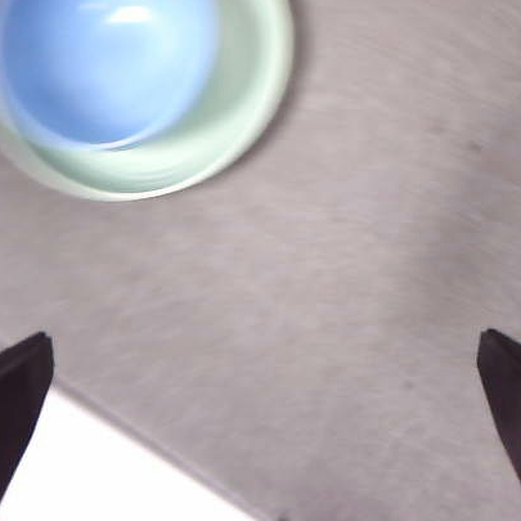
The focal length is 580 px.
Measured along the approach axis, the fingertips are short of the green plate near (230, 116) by 26.4 cm.
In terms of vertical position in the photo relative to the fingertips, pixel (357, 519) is further down.
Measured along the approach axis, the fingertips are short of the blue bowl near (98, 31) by 29.9 cm.
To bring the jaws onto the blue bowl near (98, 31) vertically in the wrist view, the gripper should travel 4.3 cm up.
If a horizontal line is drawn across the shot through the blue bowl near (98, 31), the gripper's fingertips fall below it.
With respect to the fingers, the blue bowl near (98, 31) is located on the left.
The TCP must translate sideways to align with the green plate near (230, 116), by 2.2 cm left.
